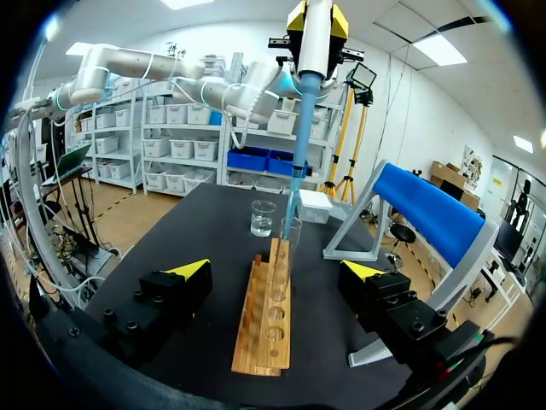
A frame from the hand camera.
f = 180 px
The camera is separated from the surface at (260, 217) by 46.0 centimeters.
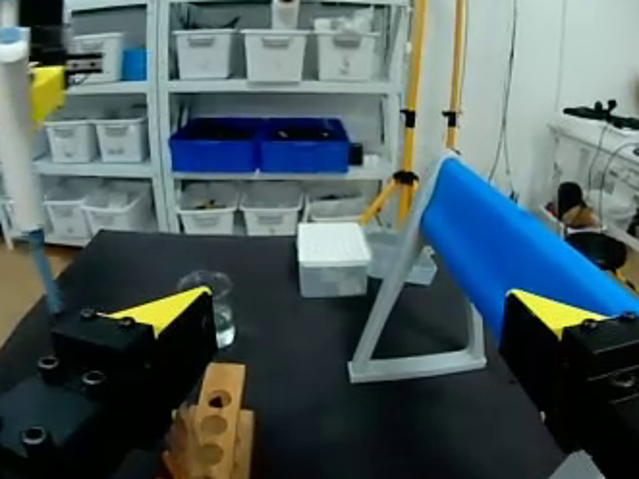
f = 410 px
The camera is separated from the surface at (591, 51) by 218.6 centimeters.
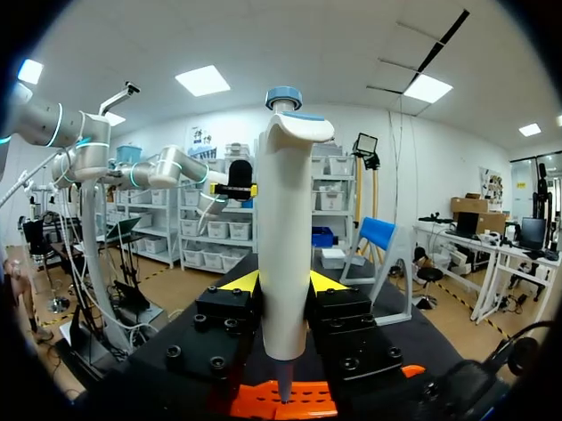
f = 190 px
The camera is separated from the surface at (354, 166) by 210.2 centimeters.
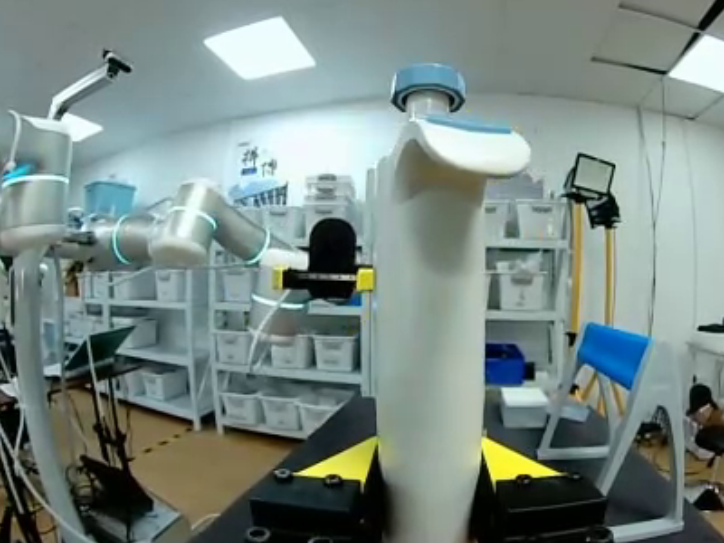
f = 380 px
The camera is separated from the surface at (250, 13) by 183.1 centimeters.
